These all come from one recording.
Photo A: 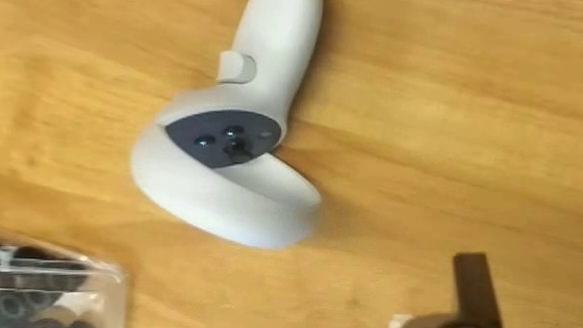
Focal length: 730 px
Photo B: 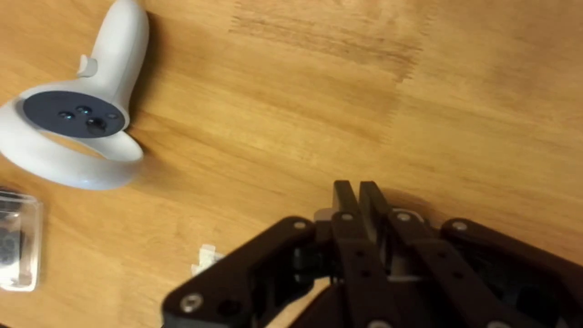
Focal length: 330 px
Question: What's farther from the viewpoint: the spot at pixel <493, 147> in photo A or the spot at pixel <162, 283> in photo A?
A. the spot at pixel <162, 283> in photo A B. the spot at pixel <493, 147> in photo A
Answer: A.

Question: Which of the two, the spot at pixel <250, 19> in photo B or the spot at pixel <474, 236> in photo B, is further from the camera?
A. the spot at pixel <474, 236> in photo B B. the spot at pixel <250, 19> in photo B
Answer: B.

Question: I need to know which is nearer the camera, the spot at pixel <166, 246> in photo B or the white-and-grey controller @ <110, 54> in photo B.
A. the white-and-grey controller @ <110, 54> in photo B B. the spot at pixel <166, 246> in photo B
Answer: A.

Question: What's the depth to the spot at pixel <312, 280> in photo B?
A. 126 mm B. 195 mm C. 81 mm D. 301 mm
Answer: A.

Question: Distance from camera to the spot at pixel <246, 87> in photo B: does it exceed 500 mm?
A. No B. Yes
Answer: A.

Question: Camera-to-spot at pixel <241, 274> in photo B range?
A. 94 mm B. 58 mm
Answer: A.

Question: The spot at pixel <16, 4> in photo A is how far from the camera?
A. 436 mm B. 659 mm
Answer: A.

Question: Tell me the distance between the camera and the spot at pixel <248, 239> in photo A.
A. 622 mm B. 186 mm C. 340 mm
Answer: C.

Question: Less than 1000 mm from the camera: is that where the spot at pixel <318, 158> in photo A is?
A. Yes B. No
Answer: A.

